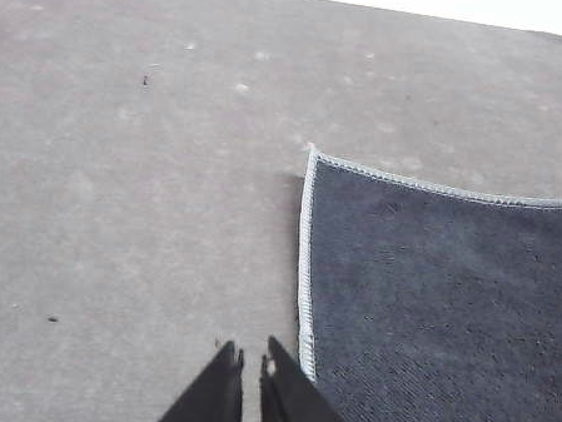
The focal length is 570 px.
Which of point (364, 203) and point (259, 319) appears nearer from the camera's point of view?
point (259, 319)

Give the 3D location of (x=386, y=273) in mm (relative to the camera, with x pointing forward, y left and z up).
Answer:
(310, -57, -34)

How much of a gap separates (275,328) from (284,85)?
0.272m

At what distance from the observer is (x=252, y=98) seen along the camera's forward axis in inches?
18.02

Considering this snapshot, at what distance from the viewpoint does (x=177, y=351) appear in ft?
0.809

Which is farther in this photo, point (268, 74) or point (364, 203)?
point (268, 74)

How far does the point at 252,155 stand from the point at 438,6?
43.6 centimetres

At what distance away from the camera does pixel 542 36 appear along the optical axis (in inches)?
28.80

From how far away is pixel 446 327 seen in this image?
285mm

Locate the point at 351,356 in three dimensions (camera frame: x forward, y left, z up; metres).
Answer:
(0.260, -0.032, -0.066)

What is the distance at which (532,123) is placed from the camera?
516 mm

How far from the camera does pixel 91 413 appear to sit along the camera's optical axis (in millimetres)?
215

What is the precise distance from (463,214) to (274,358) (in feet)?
0.908

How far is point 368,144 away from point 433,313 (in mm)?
173

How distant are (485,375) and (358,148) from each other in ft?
0.660

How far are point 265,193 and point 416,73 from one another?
0.279 m

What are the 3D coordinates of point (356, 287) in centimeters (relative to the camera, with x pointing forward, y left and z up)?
(29.6, -3.9, -4.0)

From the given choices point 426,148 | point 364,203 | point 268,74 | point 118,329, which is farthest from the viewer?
point 268,74

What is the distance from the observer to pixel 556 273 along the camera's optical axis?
13.26 inches

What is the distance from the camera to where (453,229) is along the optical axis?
0.353 metres

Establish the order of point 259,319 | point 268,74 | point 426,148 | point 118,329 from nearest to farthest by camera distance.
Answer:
point 118,329 < point 259,319 < point 426,148 < point 268,74

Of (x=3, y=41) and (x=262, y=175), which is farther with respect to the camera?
(x=3, y=41)

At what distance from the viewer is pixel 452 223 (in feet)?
1.175
